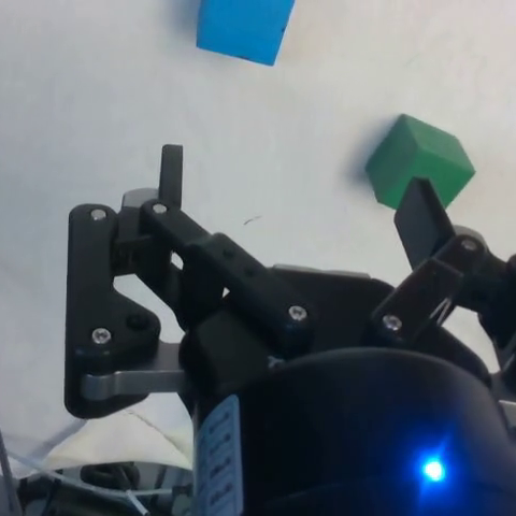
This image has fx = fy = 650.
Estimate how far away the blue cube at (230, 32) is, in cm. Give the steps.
Real size ≈ 5.3 cm
Edges: (196, 32), (284, 32)
Size in pixels = 284 − 196 = 88 px
Depth = focal length × real size ÷ size in pixels = 650 × 5.3 ÷ 88 = 39.1 cm
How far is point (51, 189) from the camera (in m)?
0.525
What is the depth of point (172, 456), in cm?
71.4
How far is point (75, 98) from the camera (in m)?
0.474
